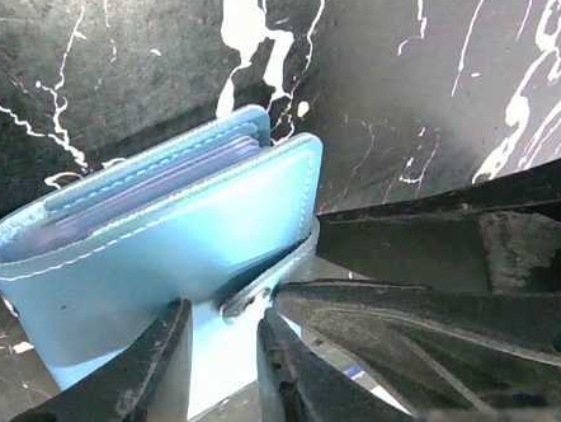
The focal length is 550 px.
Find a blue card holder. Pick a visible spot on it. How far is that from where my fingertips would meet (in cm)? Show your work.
Where the fingertips would meet: at (220, 310), depth ≈ 14.9 cm
Blue card holder: at (188, 225), depth ≈ 12.0 cm
Ahead = object depth - fingertip depth = 12.0 - 14.9 = -2.9 cm
Right of the fingertips ≈ -0.6 cm
Down from the fingertips ≈ -2.2 cm
Distance = √(ahead² + right² + down²) = √((-2.9)² + (-0.6)² + (-2.2)²) = 3.7 cm
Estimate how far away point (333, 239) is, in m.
0.169
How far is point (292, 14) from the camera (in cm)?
12.3
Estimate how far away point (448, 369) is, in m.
0.140
